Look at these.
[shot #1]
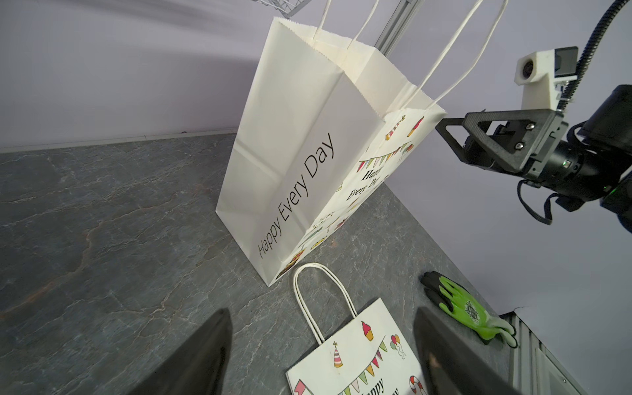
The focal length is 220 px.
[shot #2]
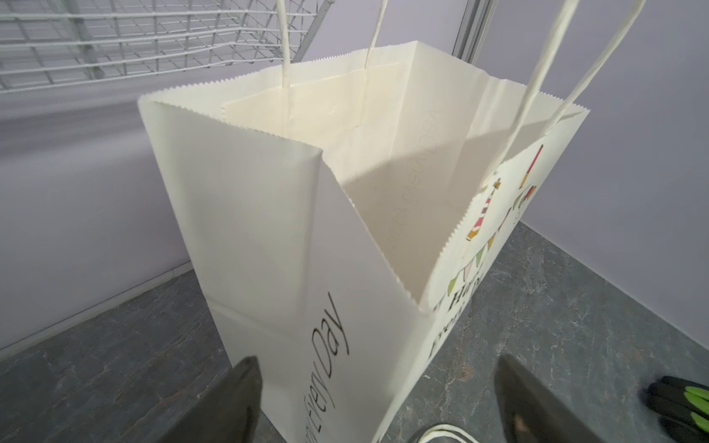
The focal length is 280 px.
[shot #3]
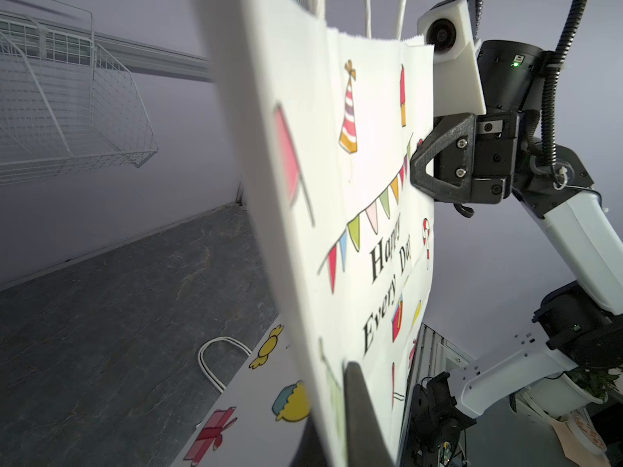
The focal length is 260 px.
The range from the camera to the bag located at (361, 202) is 4.0 inches.
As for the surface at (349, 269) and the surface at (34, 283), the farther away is the surface at (34, 283).
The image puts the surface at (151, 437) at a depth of 16.0 inches.
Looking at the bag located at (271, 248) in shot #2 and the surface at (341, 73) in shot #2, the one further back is the surface at (341, 73) in shot #2.
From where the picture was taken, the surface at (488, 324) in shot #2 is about 14.3 inches away.
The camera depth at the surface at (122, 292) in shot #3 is 21.8 inches.
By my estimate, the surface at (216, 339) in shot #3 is 21.3 inches from the camera.
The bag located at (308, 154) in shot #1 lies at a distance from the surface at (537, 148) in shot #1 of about 9.4 inches.
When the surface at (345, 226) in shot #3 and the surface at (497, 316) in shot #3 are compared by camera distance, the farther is the surface at (497, 316) in shot #3.
